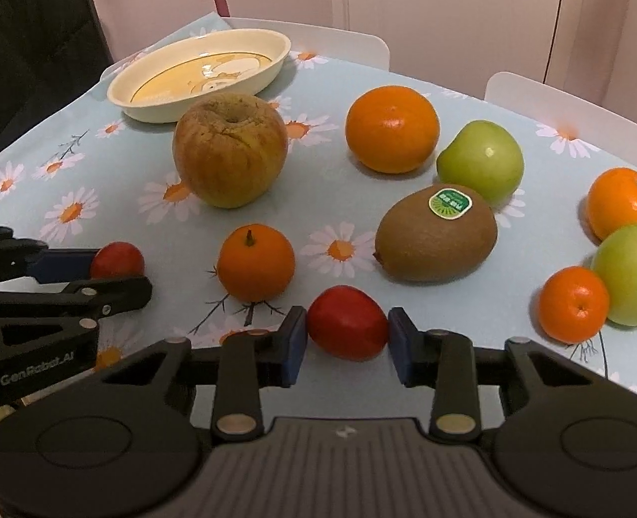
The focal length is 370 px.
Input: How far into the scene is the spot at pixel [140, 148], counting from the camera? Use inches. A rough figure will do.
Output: approx. 12 in
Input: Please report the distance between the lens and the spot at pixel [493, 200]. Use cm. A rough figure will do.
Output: approx. 20 cm
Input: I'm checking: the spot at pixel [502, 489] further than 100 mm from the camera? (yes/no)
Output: no
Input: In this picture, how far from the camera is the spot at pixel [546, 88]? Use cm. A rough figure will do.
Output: approx. 25 cm
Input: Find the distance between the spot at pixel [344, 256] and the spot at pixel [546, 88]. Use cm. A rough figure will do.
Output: approx. 23 cm
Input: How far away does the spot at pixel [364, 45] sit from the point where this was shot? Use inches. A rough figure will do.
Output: approx. 13 in
